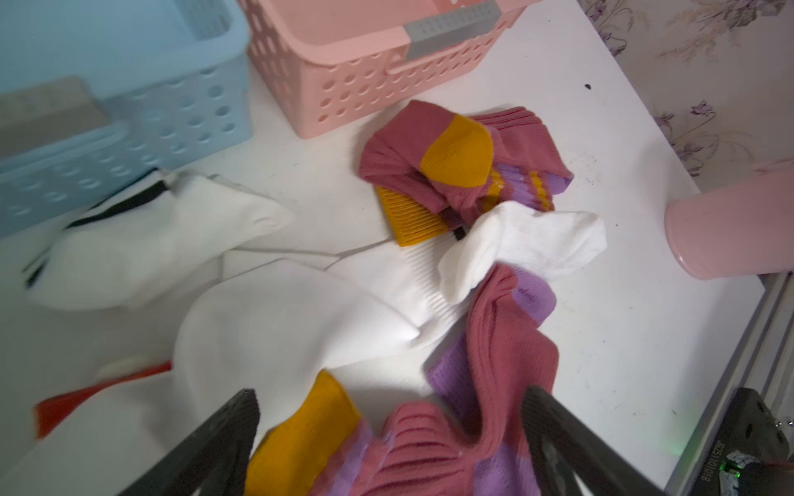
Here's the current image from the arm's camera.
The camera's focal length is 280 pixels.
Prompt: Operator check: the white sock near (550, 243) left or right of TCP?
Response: Right

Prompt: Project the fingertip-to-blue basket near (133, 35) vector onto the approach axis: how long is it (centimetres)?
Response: ~16.4 cm

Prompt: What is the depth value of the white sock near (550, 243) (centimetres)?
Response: ~21.0 cm

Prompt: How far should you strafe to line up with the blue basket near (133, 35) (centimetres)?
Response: 17.3 cm left

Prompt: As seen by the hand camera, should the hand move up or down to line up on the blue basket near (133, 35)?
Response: Up

